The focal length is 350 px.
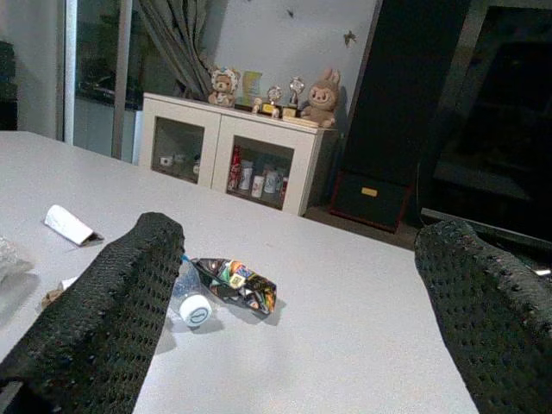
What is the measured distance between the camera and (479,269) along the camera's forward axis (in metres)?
0.073

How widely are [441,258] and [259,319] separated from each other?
33.5 centimetres

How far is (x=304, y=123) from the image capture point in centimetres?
115.1

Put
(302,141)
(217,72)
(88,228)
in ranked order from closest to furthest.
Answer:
(88,228) < (302,141) < (217,72)

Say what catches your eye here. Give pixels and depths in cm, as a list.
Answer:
- bottle (191, 297): 35.4 cm

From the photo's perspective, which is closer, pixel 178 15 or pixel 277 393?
pixel 277 393

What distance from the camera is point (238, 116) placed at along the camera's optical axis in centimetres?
122.4

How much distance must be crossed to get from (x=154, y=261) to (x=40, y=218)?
56.8 cm

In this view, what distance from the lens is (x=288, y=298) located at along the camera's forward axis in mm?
449

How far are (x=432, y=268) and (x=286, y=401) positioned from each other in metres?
0.253

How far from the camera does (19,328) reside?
31.7 cm

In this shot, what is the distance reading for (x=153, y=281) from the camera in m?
0.076

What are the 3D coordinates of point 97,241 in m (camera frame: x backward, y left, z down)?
(-0.501, 0.254, 0.057)

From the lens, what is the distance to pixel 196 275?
39.1 cm

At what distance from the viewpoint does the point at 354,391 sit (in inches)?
12.58

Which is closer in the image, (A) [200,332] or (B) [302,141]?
(A) [200,332]

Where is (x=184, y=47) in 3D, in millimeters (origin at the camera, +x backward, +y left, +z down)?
(-1570, 407, -697)

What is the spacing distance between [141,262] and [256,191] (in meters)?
1.232
